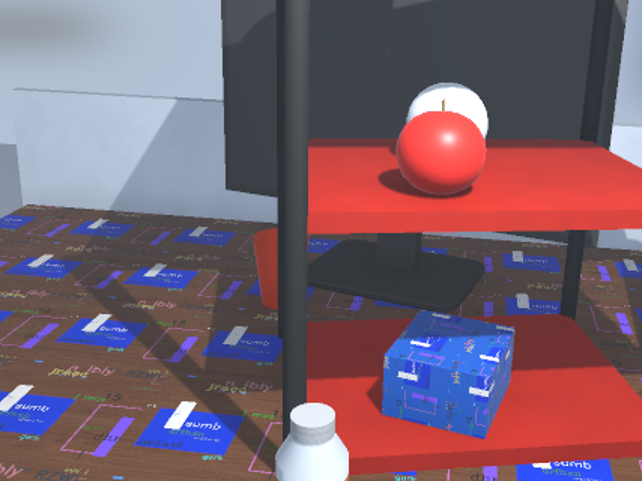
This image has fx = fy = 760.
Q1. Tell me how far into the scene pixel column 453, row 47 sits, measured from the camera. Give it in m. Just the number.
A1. 0.890

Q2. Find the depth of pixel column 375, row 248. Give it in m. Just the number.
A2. 1.093

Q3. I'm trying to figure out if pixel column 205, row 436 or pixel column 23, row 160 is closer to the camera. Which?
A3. pixel column 205, row 436

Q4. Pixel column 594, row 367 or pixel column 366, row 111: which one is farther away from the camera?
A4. pixel column 366, row 111

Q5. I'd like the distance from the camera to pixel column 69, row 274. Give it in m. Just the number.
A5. 1.024

